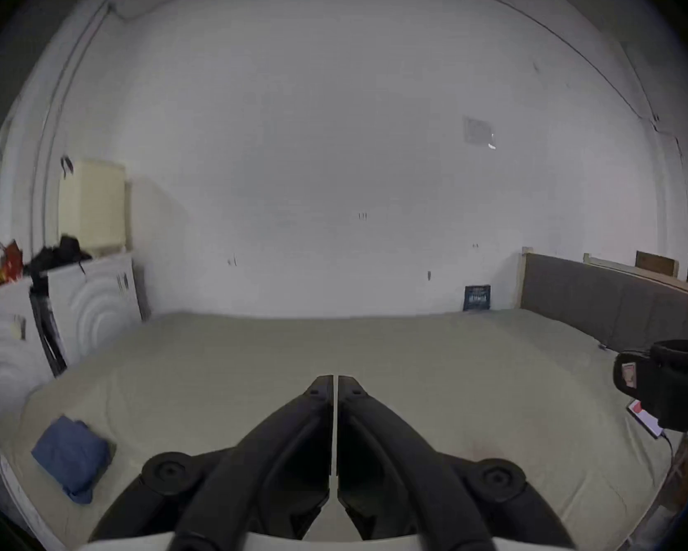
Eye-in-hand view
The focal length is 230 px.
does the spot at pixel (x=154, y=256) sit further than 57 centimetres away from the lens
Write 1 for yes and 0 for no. 1
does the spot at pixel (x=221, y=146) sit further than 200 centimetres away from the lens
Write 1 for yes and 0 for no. 0
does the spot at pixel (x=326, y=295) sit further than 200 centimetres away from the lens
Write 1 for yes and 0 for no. 0
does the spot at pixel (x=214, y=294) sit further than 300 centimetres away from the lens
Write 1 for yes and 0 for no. 0
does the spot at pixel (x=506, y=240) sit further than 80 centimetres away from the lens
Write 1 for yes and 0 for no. 1
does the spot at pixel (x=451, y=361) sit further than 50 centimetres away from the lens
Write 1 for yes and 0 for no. 1
